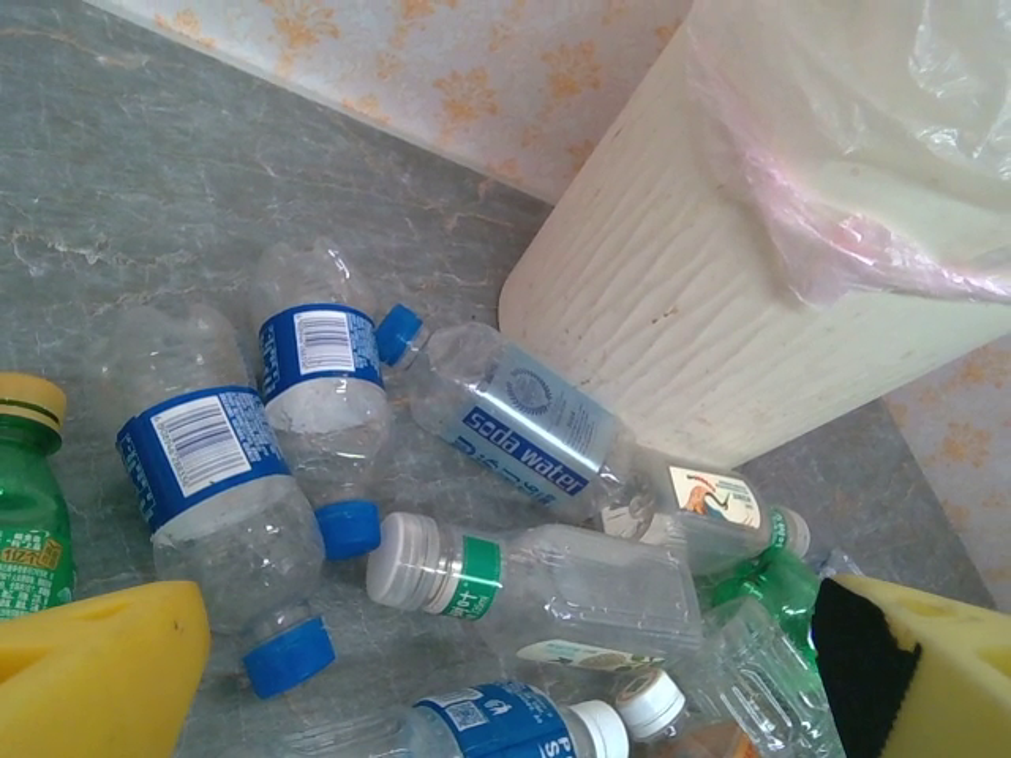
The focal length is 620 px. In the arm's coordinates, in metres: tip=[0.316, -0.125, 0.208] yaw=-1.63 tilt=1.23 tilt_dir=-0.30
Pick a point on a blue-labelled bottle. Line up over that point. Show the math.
Blue-labelled bottle: at (226, 512)
Spot straight below the gripper: below the image
Error right in the image ~ -0.028 m
Error up in the image ~ 0.073 m
Image right, in the arm's axes = (cos(yaw), sin(yaw)) = (cos(-1.63), sin(-1.63)) = (-0.059, -0.998)
Image up, in the arm's axes = (-sin(yaw), cos(yaw)) = (0.998, -0.059)
Move = error right * image right + error up * image up = -0.028 * (-0.059, -0.998) + 0.073 * (0.998, -0.059) = (0.075, 0.024) m
Goal = tip + move = (0.316, -0.125) + (0.075, 0.024) = (0.391, -0.101) m
Length of the move = sqrt(0.075**2 + 0.024**2) = 0.079 m
Lined up already (within 0.02 m)? 0.079 >= 0.02, so no
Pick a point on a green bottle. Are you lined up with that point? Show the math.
Green bottle: at (37, 561)
Spot straight below the gripper: below the image
Error right in the image ~ -0.075 m
Error up in the image ~ 0.044 m
Image right, in the arm's axes = (cos(yaw), sin(yaw)) = (cos(-1.63), sin(-1.63)) = (-0.059, -0.998)
Image up, in the arm's axes = (-sin(yaw), cos(yaw)) = (0.998, -0.059)
Move = error right * image right + error up * image up = -0.075 * (-0.059, -0.998) + 0.044 * (0.998, -0.059) = (0.048, 0.072) m
Goal = tip + move = (0.316, -0.125) + (0.048, 0.072) = (0.364, -0.053) m
Length of the move = sqrt(0.048**2 + 0.072**2) = 0.087 m
Lined up (within 0.02 m)? 0.087 >= 0.02, so no
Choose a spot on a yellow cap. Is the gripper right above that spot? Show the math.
Yellow cap: at (29, 395)
Spot straight below the gripper: below the image
Error right in the image ~ -0.102 m
Error up in the image ~ 0.102 m
Image right, in the arm's axes = (cos(yaw), sin(yaw)) = (cos(-1.63), sin(-1.63)) = (-0.059, -0.998)
Image up, in the arm's axes = (-sin(yaw), cos(yaw)) = (0.998, -0.059)
Move = error right * image right + error up * image up = -0.102 * (-0.059, -0.998) + 0.102 * (0.998, -0.059) = (0.108, 0.096) m
Goal = tip + move = (0.316, -0.125) + (0.108, 0.096) = (0.424, -0.029) m
Length of the move = sqrt(0.108**2 + 0.096**2) = 0.144 m
Lined up (within 0.02 m)? 0.144 >= 0.02, so no
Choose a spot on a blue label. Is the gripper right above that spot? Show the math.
Blue label: at (201, 442)
Spot straight below the gripper: below the image
Error right in the image ~ -0.044 m
Error up in the image ~ 0.095 m
Image right, in the arm's axes = (cos(yaw), sin(yaw)) = (cos(-1.63), sin(-1.63)) = (-0.059, -0.998)
Image up, in the arm's axes = (-sin(yaw), cos(yaw)) = (0.998, -0.059)
Move = error right * image right + error up * image up = -0.044 * (-0.059, -0.998) + 0.095 * (0.998, -0.059) = (0.097, 0.038) m
Goal = tip + move = (0.316, -0.125) + (0.097, 0.038) = (0.413, -0.087) m
Length of the move = sqrt(0.097**2 + 0.038**2) = 0.104 m
Lined up (within 0.02 m)? 0.104 >= 0.02, so no
